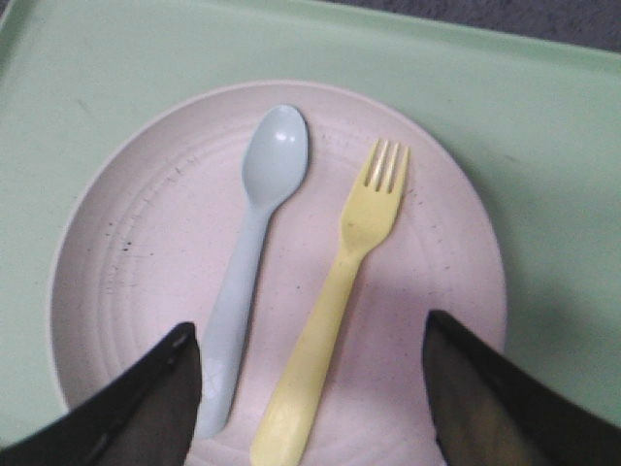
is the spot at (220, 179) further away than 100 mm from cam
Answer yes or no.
yes
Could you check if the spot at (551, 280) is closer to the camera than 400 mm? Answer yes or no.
yes
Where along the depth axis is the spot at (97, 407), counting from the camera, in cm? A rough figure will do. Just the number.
8
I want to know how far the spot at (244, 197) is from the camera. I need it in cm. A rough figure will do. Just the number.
25
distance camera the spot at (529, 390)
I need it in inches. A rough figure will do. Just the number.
3
